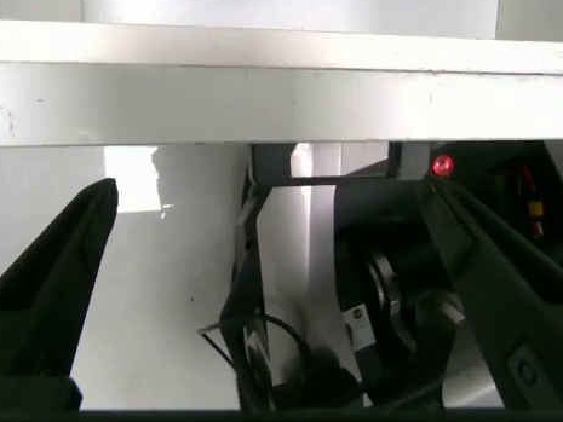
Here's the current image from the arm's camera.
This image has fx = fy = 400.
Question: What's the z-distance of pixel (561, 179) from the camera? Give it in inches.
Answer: About 20 inches.

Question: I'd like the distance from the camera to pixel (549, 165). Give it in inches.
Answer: About 20 inches.

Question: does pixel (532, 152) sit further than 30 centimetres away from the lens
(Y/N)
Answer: Y.

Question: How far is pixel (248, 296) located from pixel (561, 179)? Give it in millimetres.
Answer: About 406 millimetres.

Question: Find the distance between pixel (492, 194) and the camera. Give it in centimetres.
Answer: About 52 centimetres.

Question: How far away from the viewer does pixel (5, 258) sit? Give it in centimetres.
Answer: About 66 centimetres.

